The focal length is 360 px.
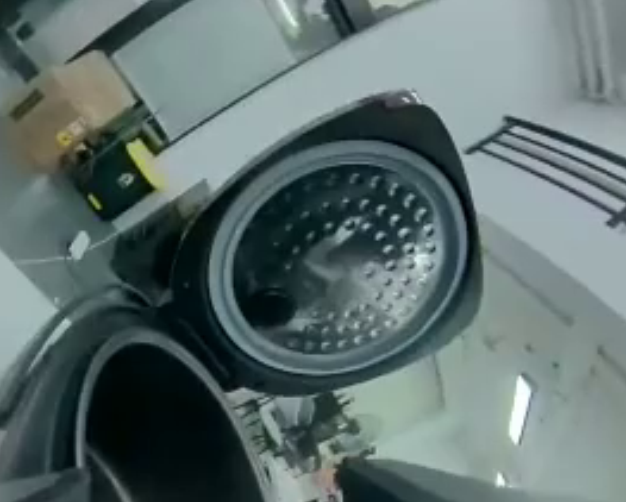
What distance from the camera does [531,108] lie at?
357.6 cm

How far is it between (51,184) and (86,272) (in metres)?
0.68

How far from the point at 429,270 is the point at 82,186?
263.5 cm

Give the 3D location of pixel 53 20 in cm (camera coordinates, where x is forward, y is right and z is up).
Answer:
(208.7, -187.8, 189.4)

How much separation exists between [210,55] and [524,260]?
2.73 metres

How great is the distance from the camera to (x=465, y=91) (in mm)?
3289

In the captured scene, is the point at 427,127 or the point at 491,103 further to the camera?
the point at 491,103

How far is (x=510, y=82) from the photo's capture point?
338.5 cm

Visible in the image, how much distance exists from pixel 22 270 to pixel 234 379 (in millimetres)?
1541

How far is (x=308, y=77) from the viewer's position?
2849mm

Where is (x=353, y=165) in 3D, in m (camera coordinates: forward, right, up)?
(0.276, 0.031, 0.064)

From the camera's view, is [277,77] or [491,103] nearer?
[277,77]

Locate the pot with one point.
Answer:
(174, 477)

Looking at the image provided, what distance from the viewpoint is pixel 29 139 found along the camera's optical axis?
1726mm

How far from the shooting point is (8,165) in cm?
153.3

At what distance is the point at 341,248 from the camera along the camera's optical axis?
0.31m

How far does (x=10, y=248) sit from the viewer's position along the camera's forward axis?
1.26 metres

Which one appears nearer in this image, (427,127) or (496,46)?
(427,127)
